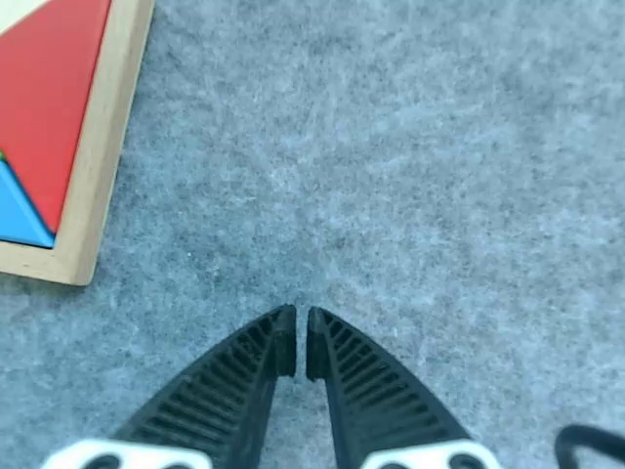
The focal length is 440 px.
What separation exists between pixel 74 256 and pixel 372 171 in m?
0.10

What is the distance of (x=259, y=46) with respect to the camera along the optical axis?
0.492 ft

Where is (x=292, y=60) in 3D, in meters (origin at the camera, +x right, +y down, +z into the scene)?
(-0.011, -0.059, 0.148)

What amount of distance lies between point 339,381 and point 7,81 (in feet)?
0.47

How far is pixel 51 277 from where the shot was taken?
13.5cm

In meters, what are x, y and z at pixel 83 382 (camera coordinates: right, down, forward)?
(-0.075, 0.046, 0.138)

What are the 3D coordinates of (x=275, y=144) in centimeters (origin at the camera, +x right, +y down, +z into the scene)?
(-1.6, -3.0, 14.5)

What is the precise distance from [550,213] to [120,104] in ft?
0.46

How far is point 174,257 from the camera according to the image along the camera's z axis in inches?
5.59

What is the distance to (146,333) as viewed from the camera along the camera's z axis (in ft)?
0.46

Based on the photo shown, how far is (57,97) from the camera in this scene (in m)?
0.14

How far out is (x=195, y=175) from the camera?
0.476 ft

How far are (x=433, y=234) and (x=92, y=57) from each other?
0.402 feet

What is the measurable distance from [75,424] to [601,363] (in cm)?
16.0

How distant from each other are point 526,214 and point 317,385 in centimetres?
8.3

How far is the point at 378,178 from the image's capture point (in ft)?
0.46

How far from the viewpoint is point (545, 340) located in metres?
0.13

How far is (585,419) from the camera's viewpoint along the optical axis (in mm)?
128
